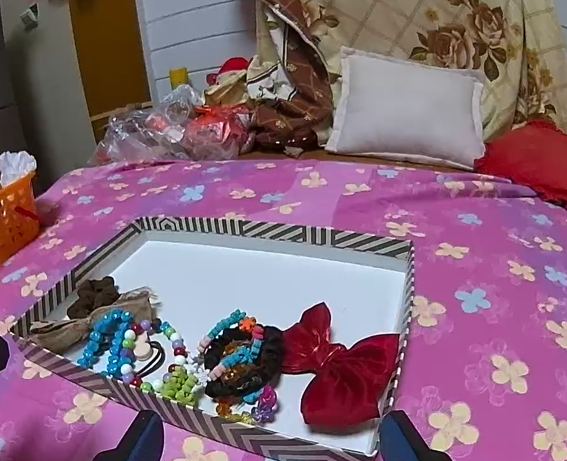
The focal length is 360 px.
Q: Which has more distance from the camera: the shallow striped box at column 263, row 230 or the brown scrunchie at column 95, row 295? Answer in a sentence.
A: Of the brown scrunchie at column 95, row 295 and the shallow striped box at column 263, row 230, the camera is farther from the shallow striped box.
Q: Which has more distance from the camera: the spot at pixel column 551, row 371 or the spot at pixel column 111, row 137? Answer in a sentence.
A: Of the spot at pixel column 111, row 137 and the spot at pixel column 551, row 371, the camera is farther from the spot at pixel column 111, row 137.
Q: Which has more distance from the camera: the spot at pixel column 204, row 269 or the red velvet bow at column 342, row 367? Answer in a sentence.
A: Of the red velvet bow at column 342, row 367 and the spot at pixel column 204, row 269, the camera is farther from the spot at pixel column 204, row 269.
Q: Which has more distance from the camera: the spot at pixel column 108, row 313 or the spot at pixel column 208, row 451? Answer in a sentence.
A: Of the spot at pixel column 208, row 451 and the spot at pixel column 108, row 313, the camera is farther from the spot at pixel column 108, row 313.
Q: Find the distance between the spot at pixel column 557, row 427 and the camera. Answer in a sentence.
A: The spot at pixel column 557, row 427 appears at a camera distance of 17.0 cm.
Q: Guess how far the spot at pixel column 549, row 457 is from the lens. Answer in a sentence.
A: The image puts the spot at pixel column 549, row 457 at a depth of 15.1 cm.
Q: In three-dimensional space, how far apart are the shallow striped box at column 263, row 230 and the spot at pixel column 208, row 451? Answer in a sentence.
A: Measured point to point, the shallow striped box at column 263, row 230 and the spot at pixel column 208, row 451 are 23.8 cm apart.
